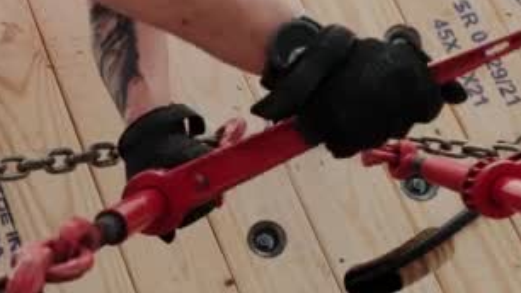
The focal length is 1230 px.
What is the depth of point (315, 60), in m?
1.097
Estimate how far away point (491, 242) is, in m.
1.728
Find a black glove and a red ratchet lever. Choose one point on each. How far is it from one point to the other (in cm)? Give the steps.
Black glove: at (351, 86), depth: about 110.2 cm
Red ratchet lever: at (183, 195), depth: about 117.5 cm
Difference across the image: about 17.2 cm
Depth difference = 117.5 - 110.2 = 7.3 cm
Distance = sqrt(difference across the image^2 + depth difference^2) = sqrt(17.2^2 + 7.3^2) = 18.7 cm
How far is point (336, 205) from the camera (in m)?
1.747
